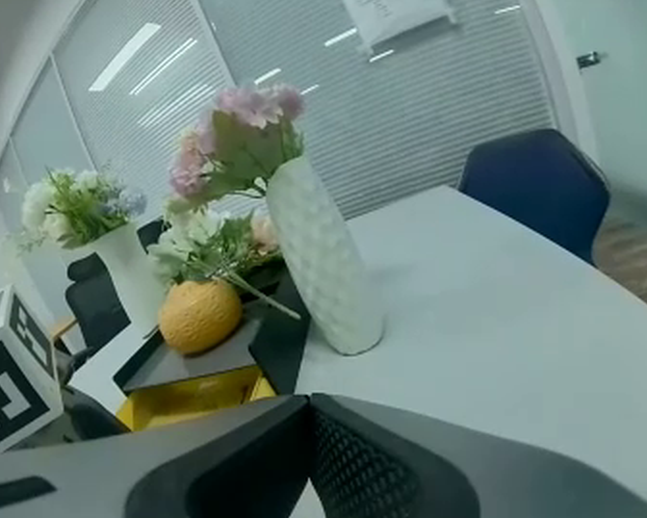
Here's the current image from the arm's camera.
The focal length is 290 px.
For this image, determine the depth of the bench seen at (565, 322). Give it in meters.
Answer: 0.214 meters
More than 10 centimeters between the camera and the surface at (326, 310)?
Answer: yes
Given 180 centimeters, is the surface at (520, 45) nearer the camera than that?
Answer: yes
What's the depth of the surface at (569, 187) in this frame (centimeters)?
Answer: 61.5 centimeters
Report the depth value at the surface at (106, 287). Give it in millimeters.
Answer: 1488 millimeters
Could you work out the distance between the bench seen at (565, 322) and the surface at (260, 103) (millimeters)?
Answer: 330 millimeters
